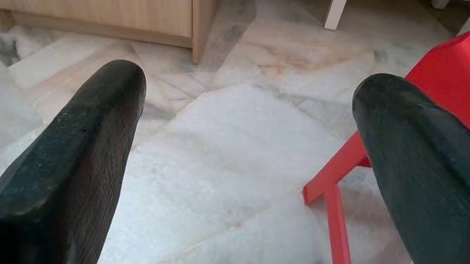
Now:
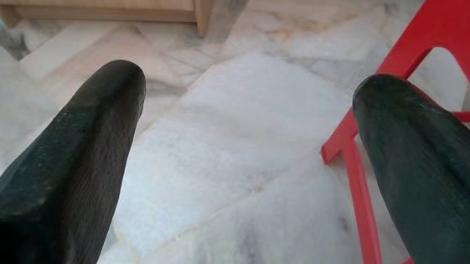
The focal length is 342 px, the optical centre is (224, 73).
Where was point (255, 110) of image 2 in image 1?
[241, 142]
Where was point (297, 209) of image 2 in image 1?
[275, 248]
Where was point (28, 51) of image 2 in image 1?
[18, 58]
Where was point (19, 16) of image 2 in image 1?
[14, 21]
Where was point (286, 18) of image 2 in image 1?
[279, 53]
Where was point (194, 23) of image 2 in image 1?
[190, 49]
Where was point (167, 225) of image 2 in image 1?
[141, 254]
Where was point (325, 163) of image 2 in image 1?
[306, 203]
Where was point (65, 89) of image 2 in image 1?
[52, 101]
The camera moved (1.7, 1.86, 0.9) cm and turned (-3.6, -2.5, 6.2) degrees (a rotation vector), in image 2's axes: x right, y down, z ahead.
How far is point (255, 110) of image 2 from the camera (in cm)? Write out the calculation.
Match in image 1: (241, 142)
Lens distortion: small
Without the rotation = (241, 142) rotated by (3.6, 2.5, -6.2) degrees = (262, 117)
Disparity in x = 262 - 255 = 7 px, too small to triangulate
Estimated depth ≈ 74.5 cm
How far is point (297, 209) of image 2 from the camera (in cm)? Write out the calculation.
Match in image 1: (275, 248)
Lens distortion: small
Without the rotation = (275, 248) rotated by (3.6, 2.5, -6.2) degrees = (306, 216)
Disparity in x = 306 - 297 = 9 px, too small to triangulate
Estimated depth ≈ 60.0 cm
